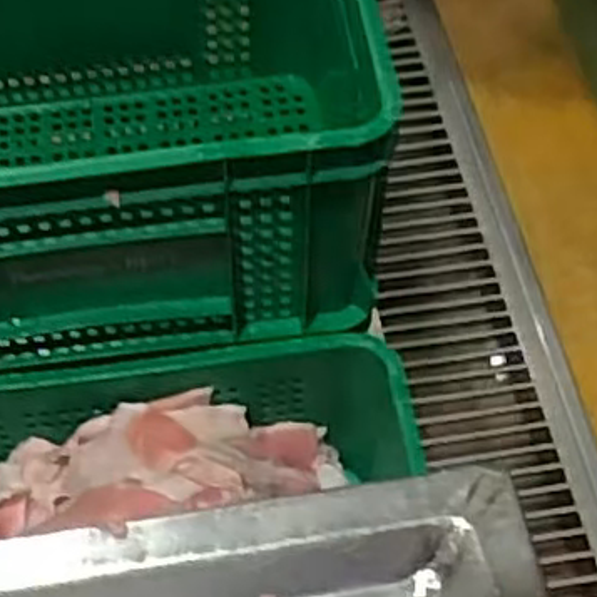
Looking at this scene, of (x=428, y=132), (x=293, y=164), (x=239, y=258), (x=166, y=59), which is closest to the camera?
(x=293, y=164)

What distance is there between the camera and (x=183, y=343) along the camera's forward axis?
104.2 centimetres

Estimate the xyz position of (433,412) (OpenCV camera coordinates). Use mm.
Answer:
(197, 167, 1614)

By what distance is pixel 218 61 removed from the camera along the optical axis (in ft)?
3.933

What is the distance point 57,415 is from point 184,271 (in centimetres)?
21.3

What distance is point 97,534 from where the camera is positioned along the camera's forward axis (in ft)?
1.774

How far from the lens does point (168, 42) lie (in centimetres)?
116.9

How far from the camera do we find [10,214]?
867 mm

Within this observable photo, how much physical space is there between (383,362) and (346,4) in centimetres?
32.4

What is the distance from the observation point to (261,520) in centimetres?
54.8

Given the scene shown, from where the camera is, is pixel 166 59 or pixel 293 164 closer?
pixel 293 164

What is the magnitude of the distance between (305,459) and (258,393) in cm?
10.1

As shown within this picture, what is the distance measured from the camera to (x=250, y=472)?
1.057 m

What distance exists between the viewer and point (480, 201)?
6.094ft

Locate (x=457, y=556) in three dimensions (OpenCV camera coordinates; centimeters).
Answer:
(8.0, 12.9, 54.6)

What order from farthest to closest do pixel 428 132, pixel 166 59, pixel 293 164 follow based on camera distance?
pixel 428 132 > pixel 166 59 > pixel 293 164

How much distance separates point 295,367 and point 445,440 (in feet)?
1.916

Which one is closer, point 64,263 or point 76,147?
point 64,263

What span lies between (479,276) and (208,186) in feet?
3.244

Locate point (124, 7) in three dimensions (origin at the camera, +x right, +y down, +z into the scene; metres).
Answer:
(-0.175, -0.288, 1.119)

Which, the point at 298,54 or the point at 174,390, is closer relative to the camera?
the point at 174,390

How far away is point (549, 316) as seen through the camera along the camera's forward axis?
1.747 metres

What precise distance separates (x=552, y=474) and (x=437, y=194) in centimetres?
52.9
